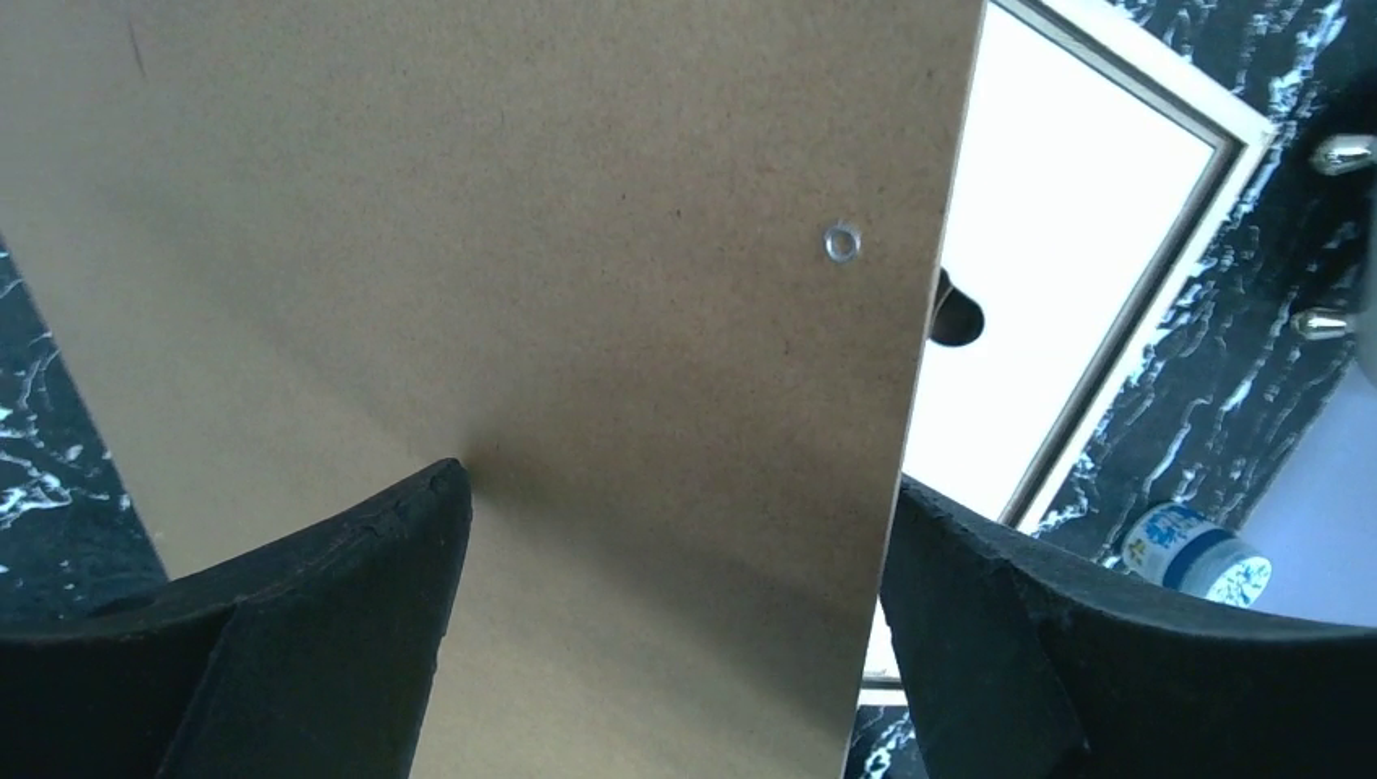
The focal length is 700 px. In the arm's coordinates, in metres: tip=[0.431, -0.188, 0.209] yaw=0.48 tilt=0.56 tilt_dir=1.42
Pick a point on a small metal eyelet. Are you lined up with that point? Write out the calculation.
Small metal eyelet: pixel (840, 244)
Spot straight below the gripper: (664, 479)
Gap right in the image ≈ 0.009 m
Gap up in the image ≈ 0.058 m
Image right, in the arm's axes = (cos(yaw), sin(yaw)) = (cos(0.48), sin(0.48)) = (0.887, 0.462)
Image up, in the arm's axes = (-sin(yaw), cos(yaw)) = (-0.462, 0.887)
Move = gap right * image right + gap up * image up = 0.009 * (0.887, 0.462) + 0.058 * (-0.462, 0.887) = (-0.019, 0.056) m
Target = tip + move = (0.431, -0.188) + (-0.019, 0.056) = (0.412, -0.132) m
Length of the move = sqrt((-0.019)^2 + 0.056^2) = 0.059 m
Lined up (within 0.02 m)? 0.059 >= 0.02, so no
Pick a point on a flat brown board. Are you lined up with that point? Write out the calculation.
Flat brown board: pixel (487, 276)
Spot straight below the gripper: (664, 479)
Gap right in the image ≈ -0.031 m
Gap up in the image ≈ 0.047 m
Image right, in the arm's axes = (cos(yaw), sin(yaw)) = (cos(0.48), sin(0.48)) = (0.887, 0.462)
Image up, in the arm's axes = (-sin(yaw), cos(yaw)) = (-0.462, 0.887)
Move = gap right * image right + gap up * image up = -0.031 * (0.887, 0.462) + 0.047 * (-0.462, 0.887) = (-0.049, 0.027) m
Target = tip + move = (0.431, -0.188) + (-0.049, 0.027) = (0.382, -0.161) m
Length of the move = sqrt((-0.049)^2 + 0.027^2) = 0.056 m
Lined up (within 0.02 m)? 0.056 >= 0.02, so no
